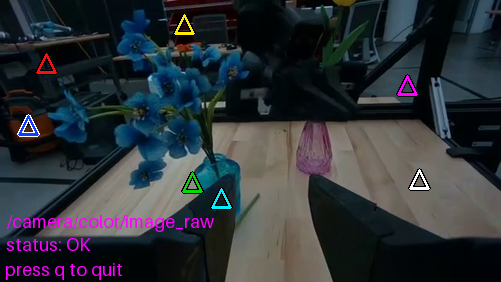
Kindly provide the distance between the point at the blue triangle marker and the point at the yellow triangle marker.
roughly 7.2 ft
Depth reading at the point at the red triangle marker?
roughly 10.7 ft
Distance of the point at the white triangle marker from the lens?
roughly 1.4 ft
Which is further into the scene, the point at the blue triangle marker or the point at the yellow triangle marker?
the point at the yellow triangle marker
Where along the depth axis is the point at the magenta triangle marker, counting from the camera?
roughly 10.7 ft
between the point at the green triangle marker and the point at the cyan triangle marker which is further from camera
the point at the green triangle marker
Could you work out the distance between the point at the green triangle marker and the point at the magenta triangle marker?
roughly 11.8 ft
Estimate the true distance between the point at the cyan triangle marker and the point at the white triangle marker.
roughly 1.5 ft
